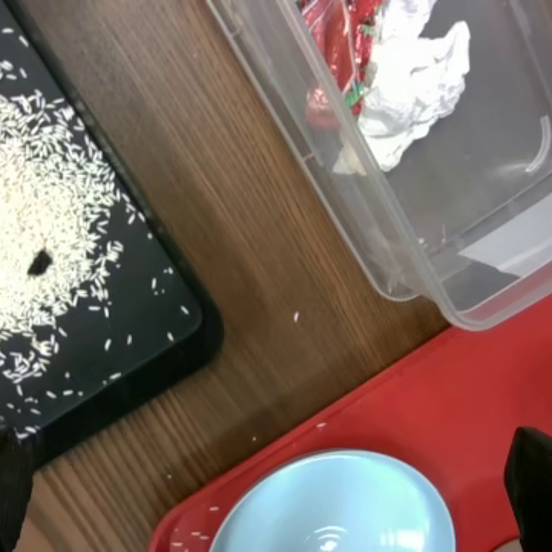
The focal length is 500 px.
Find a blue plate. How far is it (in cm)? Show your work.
Position in the image: (348, 500)
Endpoints: (241, 501), (442, 501)
Apparent size = 442 - 241 = 201 px
Physical size ≈ 15.1 cm
Depth = focal length * physical size / apparent size = 500 * 15.1 / 201 = 37.6 cm
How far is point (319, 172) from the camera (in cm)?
32.1
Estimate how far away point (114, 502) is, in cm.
33.2
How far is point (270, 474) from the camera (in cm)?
34.2
